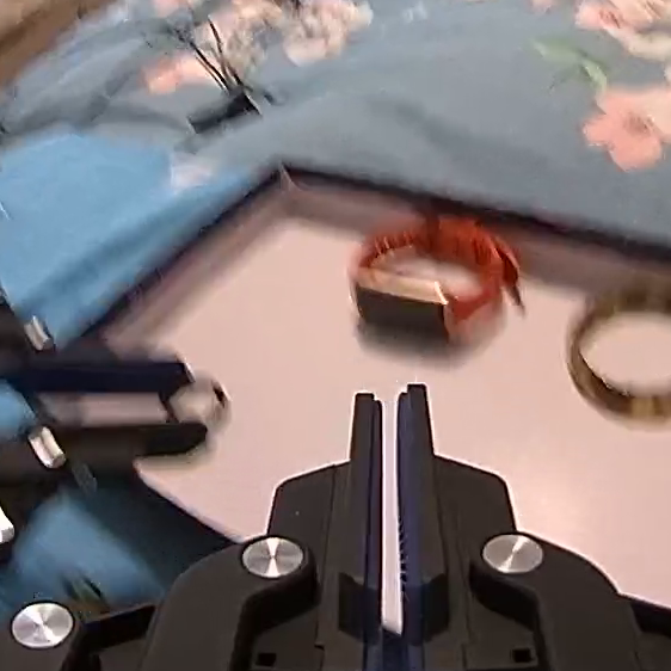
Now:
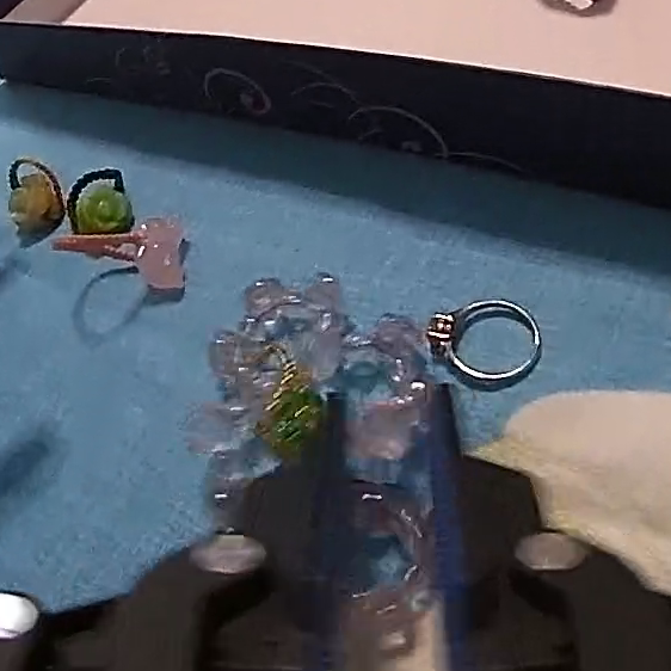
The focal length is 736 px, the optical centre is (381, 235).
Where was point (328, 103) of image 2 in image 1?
hidden
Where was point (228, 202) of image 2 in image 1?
hidden
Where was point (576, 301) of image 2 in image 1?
out of view
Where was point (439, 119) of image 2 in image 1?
hidden
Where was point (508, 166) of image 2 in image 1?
out of view
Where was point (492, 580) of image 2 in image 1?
on the gripper
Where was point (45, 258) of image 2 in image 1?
hidden
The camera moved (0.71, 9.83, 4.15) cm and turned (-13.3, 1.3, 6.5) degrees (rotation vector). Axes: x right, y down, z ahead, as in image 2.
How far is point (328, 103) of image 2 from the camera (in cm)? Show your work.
In image 1: hidden, so can't triangulate
Depth ≈ 17.6 cm
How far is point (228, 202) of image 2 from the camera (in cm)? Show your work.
In image 1: hidden, so can't triangulate
Depth ≈ 18.3 cm
